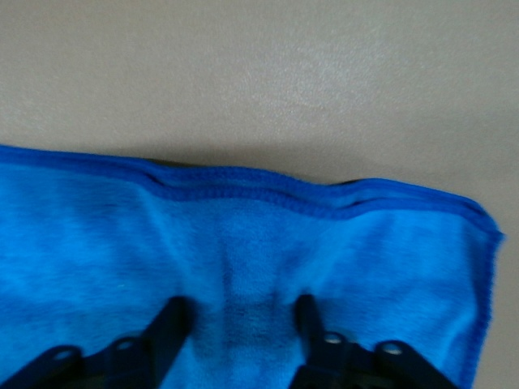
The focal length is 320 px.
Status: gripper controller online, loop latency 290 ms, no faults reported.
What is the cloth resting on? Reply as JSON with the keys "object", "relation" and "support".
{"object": "cloth", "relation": "on", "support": "plain beige-grey surface"}
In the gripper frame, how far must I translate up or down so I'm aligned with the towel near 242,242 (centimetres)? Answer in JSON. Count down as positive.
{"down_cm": -4.4}
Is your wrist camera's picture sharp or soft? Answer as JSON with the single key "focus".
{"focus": "soft"}
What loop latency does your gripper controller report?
The gripper controller reports a loop latency of 290 ms.
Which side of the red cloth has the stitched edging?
The cloth is blue, not red, and its stitched edging shows along the top and right sides.
